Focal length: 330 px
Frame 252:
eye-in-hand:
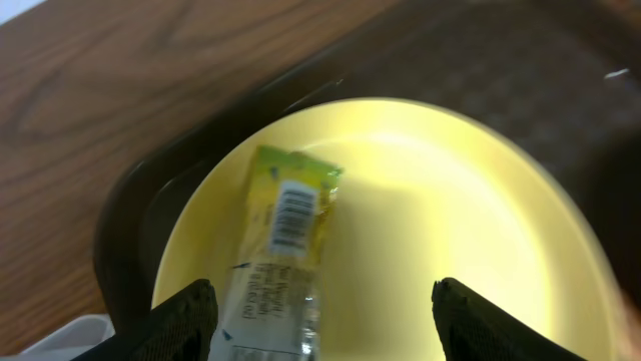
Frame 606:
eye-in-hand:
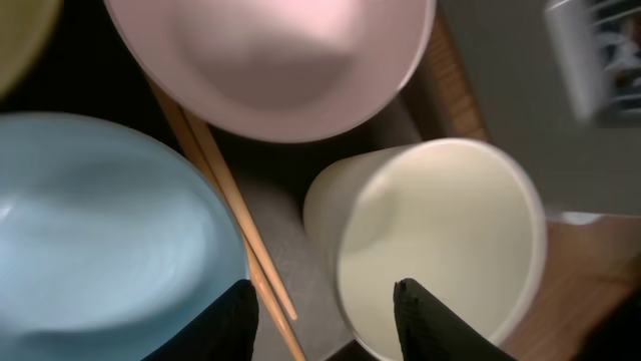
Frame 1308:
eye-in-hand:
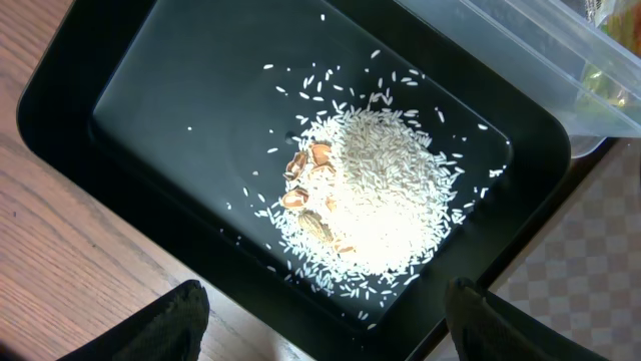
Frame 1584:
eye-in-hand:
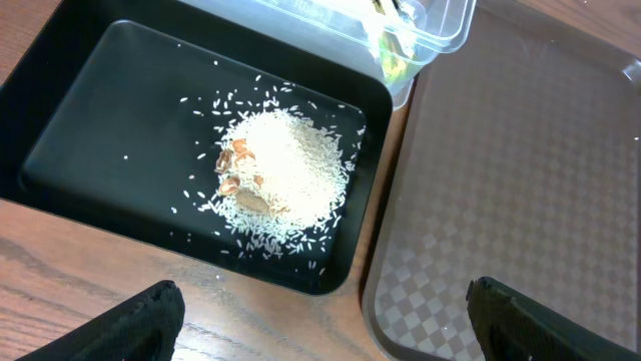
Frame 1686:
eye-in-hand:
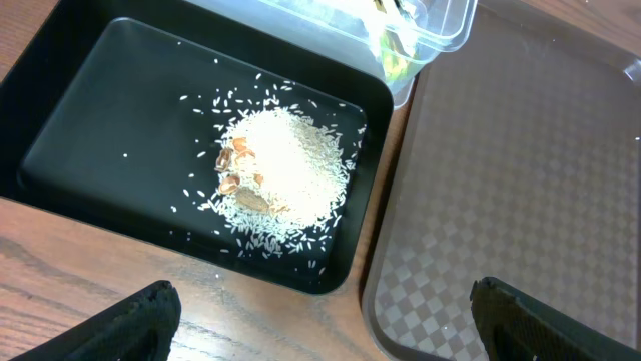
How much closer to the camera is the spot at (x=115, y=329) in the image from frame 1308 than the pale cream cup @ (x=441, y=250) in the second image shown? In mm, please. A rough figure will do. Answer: 80 mm
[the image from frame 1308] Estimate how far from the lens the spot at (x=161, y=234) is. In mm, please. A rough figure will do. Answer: around 195 mm
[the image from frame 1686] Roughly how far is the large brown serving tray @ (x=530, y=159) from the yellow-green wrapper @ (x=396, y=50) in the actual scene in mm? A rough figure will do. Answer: around 204 mm
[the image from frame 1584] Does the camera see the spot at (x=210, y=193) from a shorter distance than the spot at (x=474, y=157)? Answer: yes
